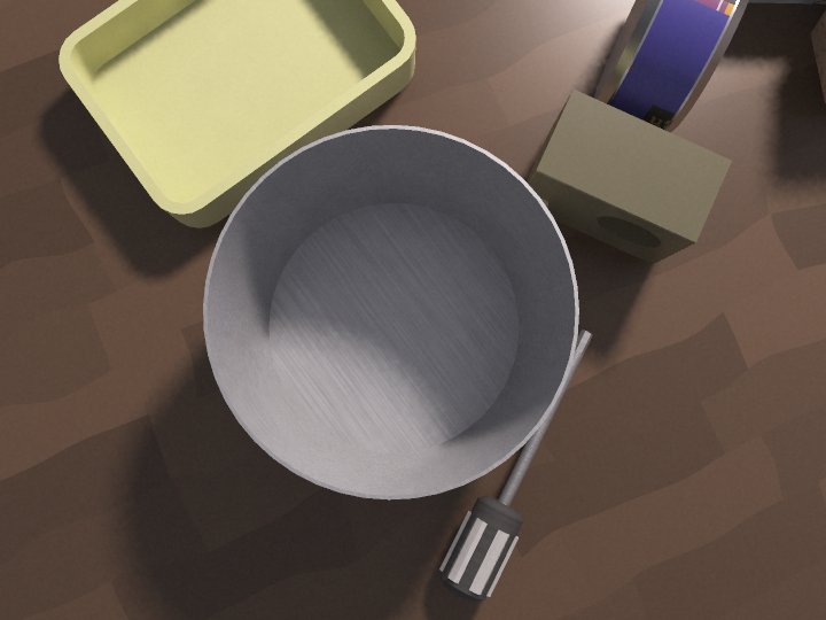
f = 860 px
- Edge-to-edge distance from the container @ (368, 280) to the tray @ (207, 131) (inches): 1.0
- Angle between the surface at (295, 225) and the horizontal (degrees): 82
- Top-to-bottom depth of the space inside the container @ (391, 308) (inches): 3.4
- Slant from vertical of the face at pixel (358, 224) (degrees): 90
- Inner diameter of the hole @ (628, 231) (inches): 1.1
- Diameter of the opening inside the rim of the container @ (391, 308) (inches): 5.2
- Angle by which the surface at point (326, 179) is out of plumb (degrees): 6
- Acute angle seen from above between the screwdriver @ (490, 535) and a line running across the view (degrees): 63
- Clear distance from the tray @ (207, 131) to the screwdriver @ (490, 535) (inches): 5.5
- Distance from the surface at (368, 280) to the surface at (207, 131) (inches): 4.1
